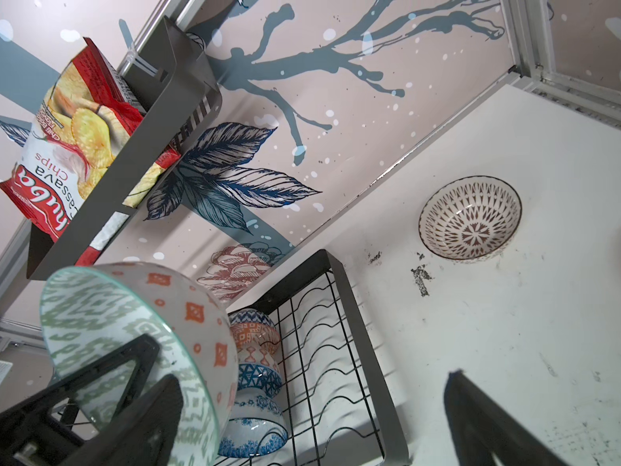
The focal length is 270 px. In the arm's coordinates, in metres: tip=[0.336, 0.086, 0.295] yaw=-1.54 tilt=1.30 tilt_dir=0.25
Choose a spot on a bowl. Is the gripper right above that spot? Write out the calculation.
Bowl: at (471, 213)
Going straight down, the gripper lands at: (493, 456)
Gap right in the image ≈ 0.084 m (as if seen from straight overhead; perspective puts the point's pixel left of the landing spot)
Gap up in the image ≈ 0.245 m
Image right, in the arm's axes = (cos(yaw), sin(yaw)) = (cos(-1.54), sin(-1.54)) = (0.031, -1.000)
Image up, in the arm's axes = (-sin(yaw), cos(yaw)) = (1.000, 0.031)
Move = gap right * image right + gap up * image up = 0.084 * (0.031, -1.000) + 0.245 * (1.000, 0.031) = (0.248, -0.076) m
New position = tip + move = (0.336, 0.086) + (0.248, -0.076) = (0.584, 0.010) m
Distance to move = sqrt(0.248^2 + (-0.076)^2) = 0.259 m
Lined up (within 0.02 m)? 0.259 >= 0.02, so no
